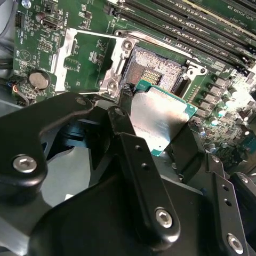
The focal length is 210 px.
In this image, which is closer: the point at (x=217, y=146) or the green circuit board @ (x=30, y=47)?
the green circuit board @ (x=30, y=47)
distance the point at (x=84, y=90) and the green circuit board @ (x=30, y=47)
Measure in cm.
It comes to 6.9 cm.
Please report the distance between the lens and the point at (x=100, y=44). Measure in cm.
21.3 cm.
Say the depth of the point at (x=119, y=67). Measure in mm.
218 mm, roughly.
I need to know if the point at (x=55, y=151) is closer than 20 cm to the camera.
Yes.
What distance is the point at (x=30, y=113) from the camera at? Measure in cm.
Roughly 8.5 cm from the viewpoint.
